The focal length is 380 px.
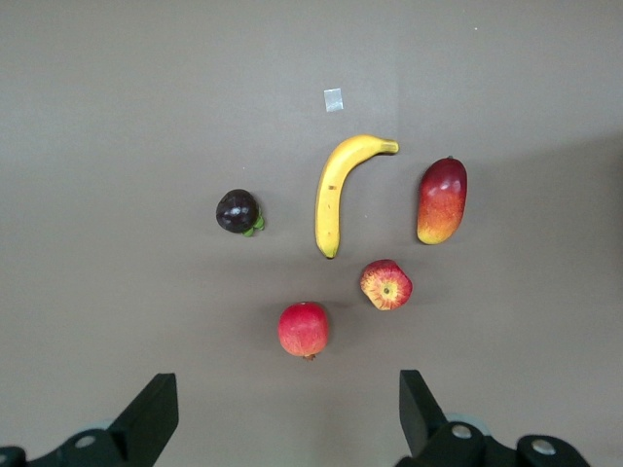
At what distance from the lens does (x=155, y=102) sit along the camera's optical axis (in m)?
0.546

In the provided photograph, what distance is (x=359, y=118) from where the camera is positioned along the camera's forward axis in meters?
0.538

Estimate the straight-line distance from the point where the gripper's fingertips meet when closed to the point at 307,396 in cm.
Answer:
50.0

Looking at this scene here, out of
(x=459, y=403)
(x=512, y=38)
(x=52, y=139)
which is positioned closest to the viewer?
(x=512, y=38)

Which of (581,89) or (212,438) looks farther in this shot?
(212,438)

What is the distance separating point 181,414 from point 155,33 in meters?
0.602

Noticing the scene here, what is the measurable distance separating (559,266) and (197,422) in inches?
25.06

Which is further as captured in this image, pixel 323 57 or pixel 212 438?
pixel 212 438

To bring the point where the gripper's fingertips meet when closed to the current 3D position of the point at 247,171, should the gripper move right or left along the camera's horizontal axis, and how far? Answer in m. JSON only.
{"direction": "left", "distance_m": 0.088}

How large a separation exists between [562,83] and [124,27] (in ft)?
2.027

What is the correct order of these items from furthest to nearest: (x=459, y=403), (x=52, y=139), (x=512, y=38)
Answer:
(x=459, y=403), (x=52, y=139), (x=512, y=38)

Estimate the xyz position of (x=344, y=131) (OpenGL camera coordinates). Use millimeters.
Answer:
(43, 152, -542)

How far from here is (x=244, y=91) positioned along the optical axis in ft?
1.765

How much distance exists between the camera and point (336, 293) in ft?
1.927

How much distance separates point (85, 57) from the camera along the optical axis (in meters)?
0.539

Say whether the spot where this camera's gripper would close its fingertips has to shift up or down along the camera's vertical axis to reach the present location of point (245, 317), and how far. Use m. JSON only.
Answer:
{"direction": "down", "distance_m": 0.065}

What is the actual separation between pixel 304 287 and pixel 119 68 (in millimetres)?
420

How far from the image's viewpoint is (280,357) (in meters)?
0.612

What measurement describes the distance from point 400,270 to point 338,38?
33.4 centimetres

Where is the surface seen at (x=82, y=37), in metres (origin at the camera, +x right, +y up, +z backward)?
(-0.332, 0.286, -0.534)

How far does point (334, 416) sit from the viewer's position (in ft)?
2.059

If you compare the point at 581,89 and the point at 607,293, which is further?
the point at 607,293

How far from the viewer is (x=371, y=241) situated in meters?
0.570

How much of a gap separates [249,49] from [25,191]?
16.07 inches

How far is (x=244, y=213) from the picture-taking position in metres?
0.521

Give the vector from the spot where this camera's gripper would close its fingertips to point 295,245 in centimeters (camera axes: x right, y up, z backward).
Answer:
(-1.9, 5.0, -41.2)

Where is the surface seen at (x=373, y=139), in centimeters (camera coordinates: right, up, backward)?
(8.0, 13.4, -51.6)
